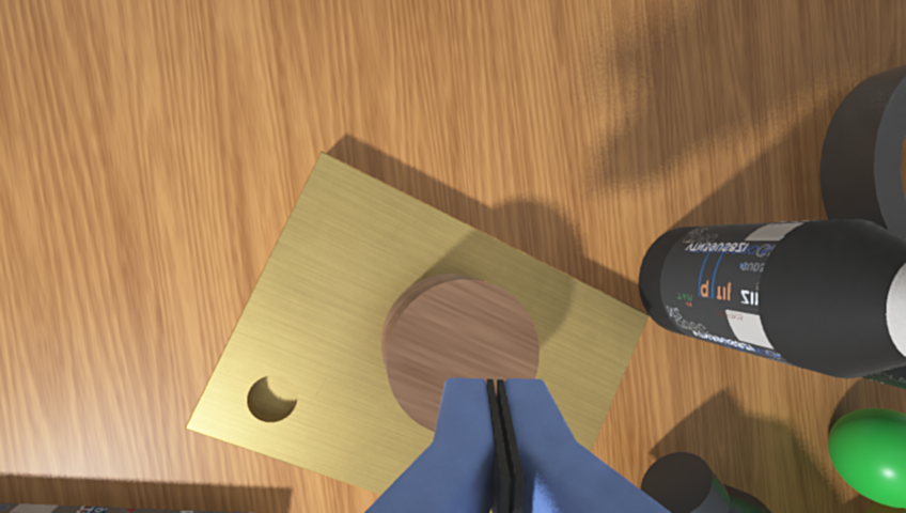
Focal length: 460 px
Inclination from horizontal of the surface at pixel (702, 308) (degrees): 90°
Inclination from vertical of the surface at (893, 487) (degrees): 39°
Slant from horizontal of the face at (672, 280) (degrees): 90°
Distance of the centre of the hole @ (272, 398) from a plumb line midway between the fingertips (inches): 2.4 in
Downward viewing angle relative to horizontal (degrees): 77°
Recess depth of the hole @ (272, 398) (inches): 0.3 in
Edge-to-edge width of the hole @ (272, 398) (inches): 0.7 in
